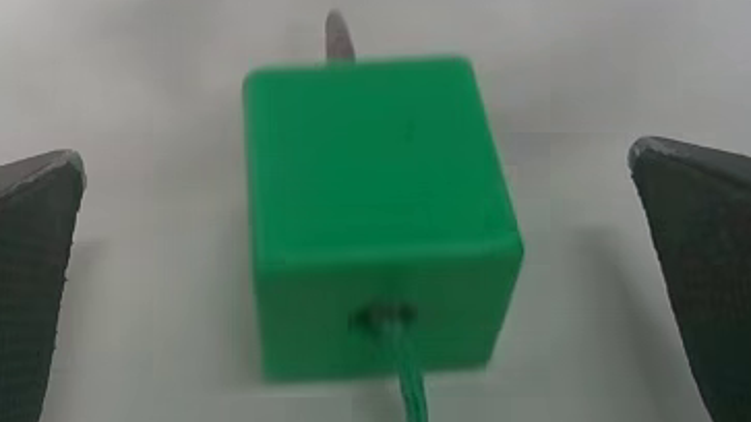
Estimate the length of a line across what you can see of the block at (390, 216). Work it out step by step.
Actual size: about 2.8 cm
Edges: (251, 228), (511, 207)
Apparent size = sqrt((511 - 251)^2 + (228 - 207)^2) = 261 px
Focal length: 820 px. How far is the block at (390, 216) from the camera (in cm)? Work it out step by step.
Distance from the camera = focal length * actual size / apparent size = 820 * 2.8 / 261 = 8.8 cm
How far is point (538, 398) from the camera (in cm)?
9.9
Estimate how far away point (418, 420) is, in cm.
9.4
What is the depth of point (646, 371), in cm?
10.0
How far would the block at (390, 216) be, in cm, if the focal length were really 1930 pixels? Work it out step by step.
Distance from the camera = focal length * actual size / apparent size = 1930 * 2.8 / 261 = 20.7 cm
